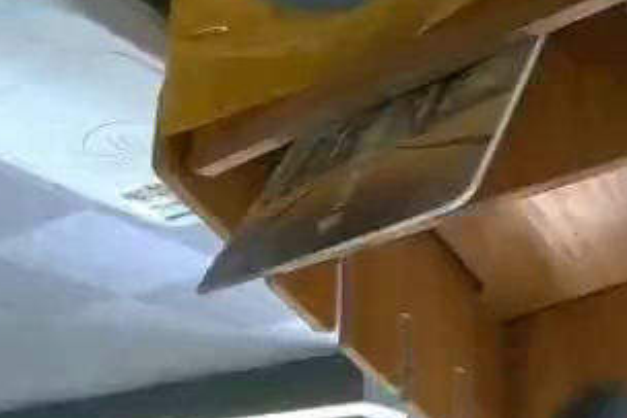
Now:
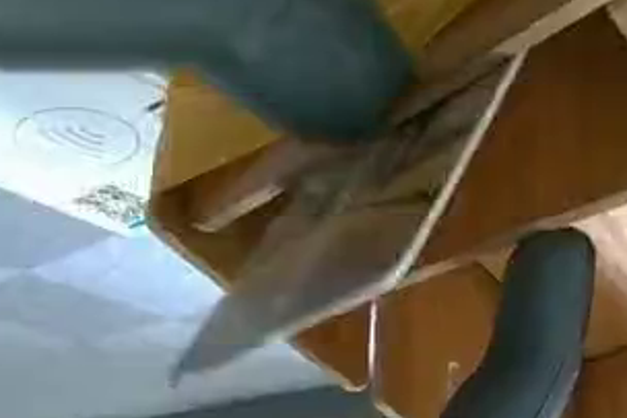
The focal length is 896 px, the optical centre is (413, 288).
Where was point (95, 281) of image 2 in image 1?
[50, 260]
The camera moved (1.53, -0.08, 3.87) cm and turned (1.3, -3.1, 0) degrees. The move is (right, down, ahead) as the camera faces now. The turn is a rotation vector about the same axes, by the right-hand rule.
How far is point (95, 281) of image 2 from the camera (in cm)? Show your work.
In image 1: (50, 260)
Lens distortion: small
Corrected for the turn = (50, 260) rotated by (-1.3, 3.1, 0) degrees = (105, 281)
Shift in x = 105 - 95 = 10 px
Pixels from centre = 105 - 413 = -308 px
Depth = (focal length * move right - pixels from centre * move ahead) / shift = (896 * 1.53 - (-308) * 3.87) / 10 = (1370.88 - (-1191.96)) / 10 = 2562.84 / 10 = 256.3 cm
